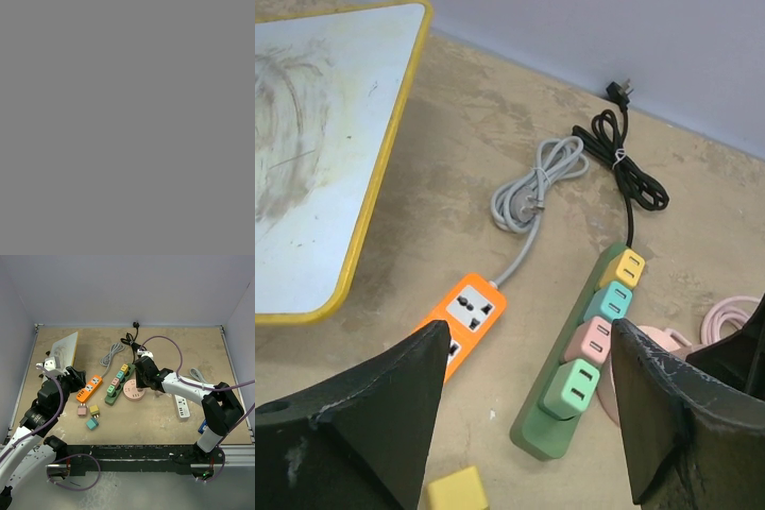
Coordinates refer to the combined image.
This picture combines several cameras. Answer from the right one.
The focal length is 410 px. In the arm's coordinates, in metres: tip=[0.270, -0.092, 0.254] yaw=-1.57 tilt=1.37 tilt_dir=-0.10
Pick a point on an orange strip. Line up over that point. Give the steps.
Orange strip: pixel (467, 313)
Spot straight below the gripper: (417, 420)
Gap right in the picture ~ 0.026 m
Gap up in the picture ~ 0.088 m
Picture right, in the arm's axes = (cos(yaw), sin(yaw)) = (cos(-1.57), sin(-1.57)) = (0.001, -1.000)
Picture up, in the arm's axes = (-sin(yaw), cos(yaw)) = (1.000, 0.001)
Move = gap right * picture right + gap up * picture up = 0.026 * (0.001, -1.000) + 0.088 * (1.000, 0.001) = (0.088, -0.026) m
Target = tip + move = (0.270, -0.092) + (0.088, -0.026) = (0.358, -0.118) m
Distance to move = sqrt(0.088**2 + (-0.026)**2) = 0.092 m
Lined up to begin with (within 0.02 m)? 0.092 >= 0.02, so no
